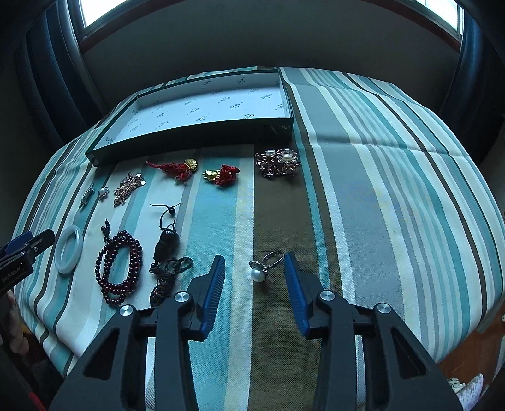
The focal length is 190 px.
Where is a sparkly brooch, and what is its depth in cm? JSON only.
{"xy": [283, 162], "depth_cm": 18.3}
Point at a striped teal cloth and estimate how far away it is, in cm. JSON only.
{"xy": [388, 210], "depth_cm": 15.8}
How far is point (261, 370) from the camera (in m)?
0.101
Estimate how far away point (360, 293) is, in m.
0.123
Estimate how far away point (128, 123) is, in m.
0.316
